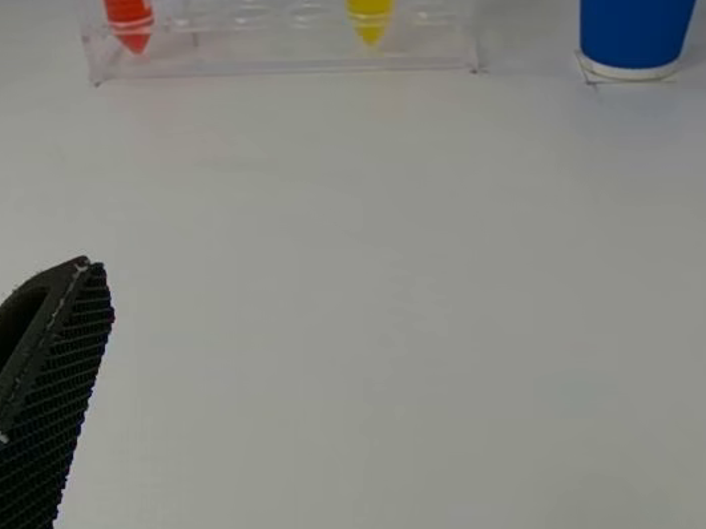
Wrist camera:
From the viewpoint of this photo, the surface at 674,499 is 25.9cm away.
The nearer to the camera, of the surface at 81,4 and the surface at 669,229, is the surface at 669,229.
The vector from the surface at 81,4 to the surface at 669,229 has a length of 36.4cm.
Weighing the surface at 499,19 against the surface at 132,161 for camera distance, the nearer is the surface at 132,161.
